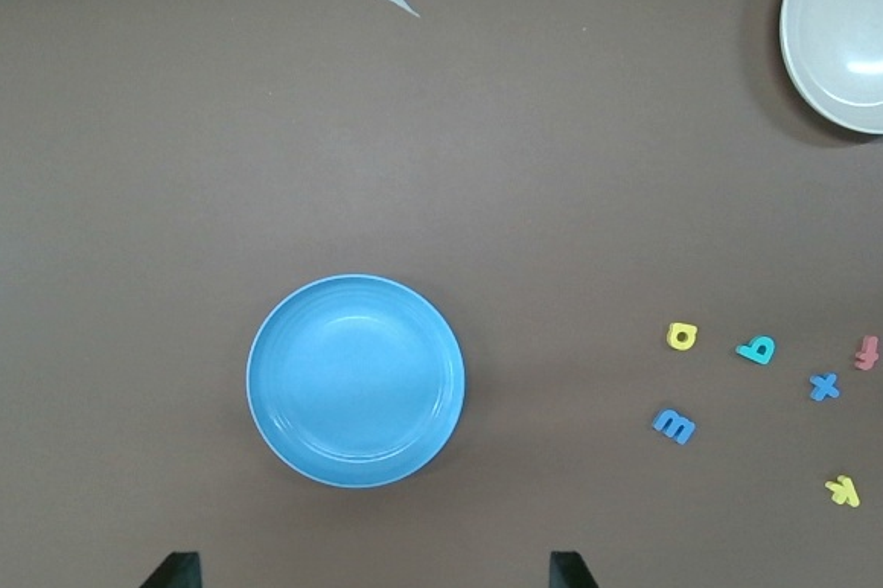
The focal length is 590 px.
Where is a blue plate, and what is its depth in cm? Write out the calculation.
Pixel: (357, 361)
Edges: (247, 380), (463, 380)
Size in pixels = 463 - 247 = 216 px
True size: about 19.6 cm
Depth = focal length * true size / size in pixels = 590 * 19.6 / 216 = 53.5 cm
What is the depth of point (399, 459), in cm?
55.4
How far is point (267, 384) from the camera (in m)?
0.54
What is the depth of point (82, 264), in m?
0.54
